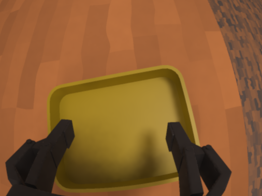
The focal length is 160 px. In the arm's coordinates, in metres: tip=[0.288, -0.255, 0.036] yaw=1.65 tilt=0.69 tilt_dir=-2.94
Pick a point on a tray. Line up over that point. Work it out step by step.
Tray: at (120, 129)
Going straight down, the gripper lands at: (126, 133)
Error right in the picture ≈ -0.008 m
Error up in the picture ≈ 0.007 m
Picture right, in the arm's axes = (cos(yaw), sin(yaw)) = (cos(1.65), sin(1.65)) = (-0.079, 0.997)
Picture up, in the arm's axes = (-sin(yaw), cos(yaw)) = (-0.997, -0.079)
Move = error right · picture right + error up · picture up = -0.008 · (-0.079, 0.997) + 0.007 · (-0.997, -0.079) = (-0.006, -0.009) m
Target = tip + move = (0.288, -0.255) + (-0.006, -0.009) = (0.282, -0.264) m
Length of the move = √((-0.006)² + (-0.009)²) = 0.011 m
Already lined up (within 0.02 m)? 0.011 < 0.02, so yes
